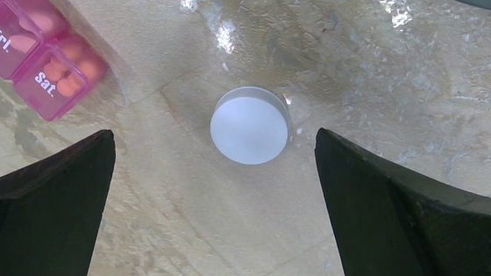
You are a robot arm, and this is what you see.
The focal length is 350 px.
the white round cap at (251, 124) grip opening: 3.9cm.
